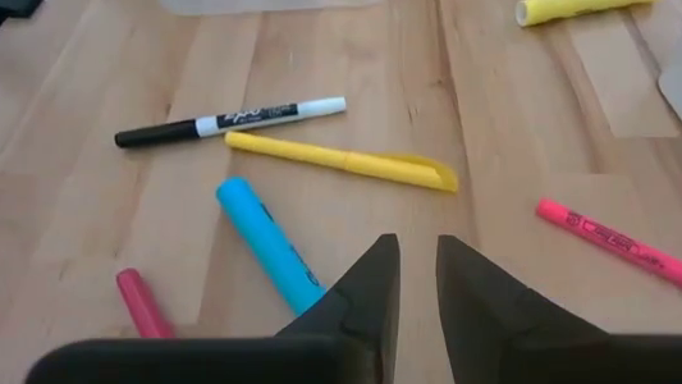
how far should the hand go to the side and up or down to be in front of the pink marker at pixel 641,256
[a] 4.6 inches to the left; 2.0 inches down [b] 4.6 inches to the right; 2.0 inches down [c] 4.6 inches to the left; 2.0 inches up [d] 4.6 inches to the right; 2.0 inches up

b

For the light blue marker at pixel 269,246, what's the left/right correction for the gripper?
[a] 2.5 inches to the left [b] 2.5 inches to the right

a

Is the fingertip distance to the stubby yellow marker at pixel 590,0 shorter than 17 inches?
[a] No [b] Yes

b

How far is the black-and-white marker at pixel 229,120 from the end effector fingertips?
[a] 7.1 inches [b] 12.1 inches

a

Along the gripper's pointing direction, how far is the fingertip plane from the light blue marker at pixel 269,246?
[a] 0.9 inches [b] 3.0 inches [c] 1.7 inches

b

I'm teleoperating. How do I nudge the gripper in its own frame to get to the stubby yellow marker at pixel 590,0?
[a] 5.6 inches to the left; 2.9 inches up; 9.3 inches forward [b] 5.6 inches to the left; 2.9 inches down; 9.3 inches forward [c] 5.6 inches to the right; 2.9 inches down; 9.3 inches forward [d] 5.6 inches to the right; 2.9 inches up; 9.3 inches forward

d

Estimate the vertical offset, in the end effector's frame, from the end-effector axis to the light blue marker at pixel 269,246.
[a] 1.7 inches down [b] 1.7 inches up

a

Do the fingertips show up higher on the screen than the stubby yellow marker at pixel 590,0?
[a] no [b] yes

a

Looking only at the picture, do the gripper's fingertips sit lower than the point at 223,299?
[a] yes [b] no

b

